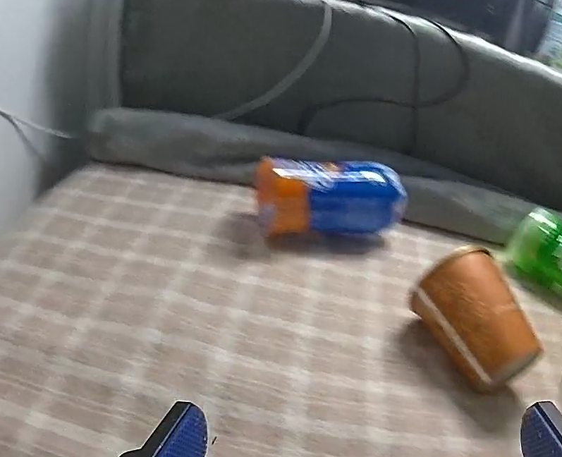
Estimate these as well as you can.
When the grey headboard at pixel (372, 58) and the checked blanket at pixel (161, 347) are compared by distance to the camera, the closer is the checked blanket.
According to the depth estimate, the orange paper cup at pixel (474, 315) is twenty-five centimetres from the camera.
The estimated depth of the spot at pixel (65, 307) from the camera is twenty-seven centimetres.
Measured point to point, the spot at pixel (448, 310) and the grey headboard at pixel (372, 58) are twenty-seven centimetres apart.
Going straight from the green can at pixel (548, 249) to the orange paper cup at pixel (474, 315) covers seventeen centimetres.
